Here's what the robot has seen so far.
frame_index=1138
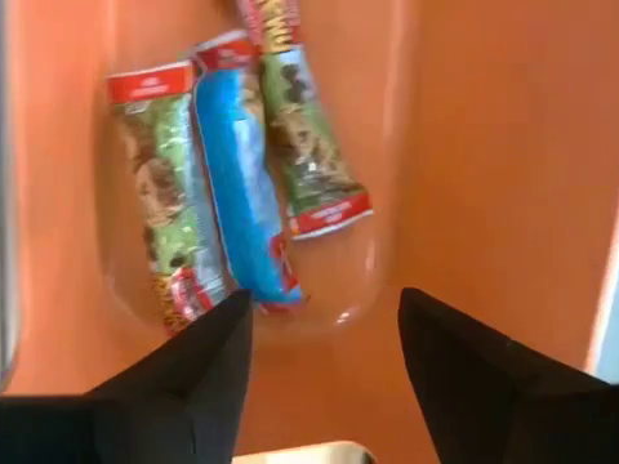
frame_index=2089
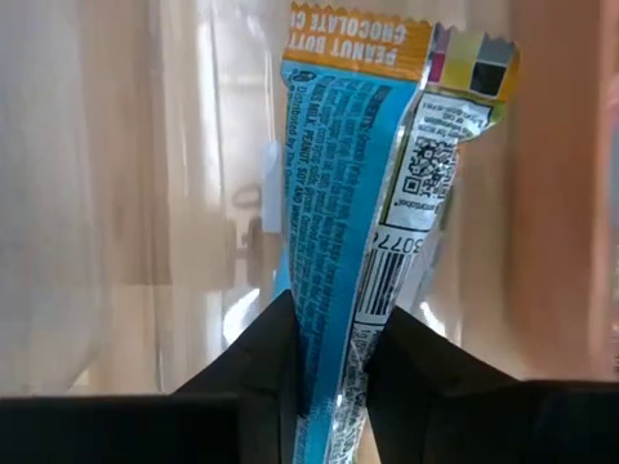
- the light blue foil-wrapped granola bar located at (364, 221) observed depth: 7.6 centimeters
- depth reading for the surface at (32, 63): 19.0 centimeters
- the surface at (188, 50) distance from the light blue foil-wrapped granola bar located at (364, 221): 16.2 centimeters
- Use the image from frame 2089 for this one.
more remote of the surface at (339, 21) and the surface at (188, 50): the surface at (188, 50)
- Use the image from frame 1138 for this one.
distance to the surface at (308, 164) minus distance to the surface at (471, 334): 13.7 centimeters
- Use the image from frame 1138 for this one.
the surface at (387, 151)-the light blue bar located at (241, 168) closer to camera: the light blue bar located at (241, 168)
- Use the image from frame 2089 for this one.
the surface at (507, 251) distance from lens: 20.8 centimeters
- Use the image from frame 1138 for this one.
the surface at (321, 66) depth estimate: 21.8 centimeters
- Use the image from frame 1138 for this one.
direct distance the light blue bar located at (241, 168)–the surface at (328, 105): 6.3 centimeters
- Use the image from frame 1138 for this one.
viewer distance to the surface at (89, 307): 18.0 centimeters
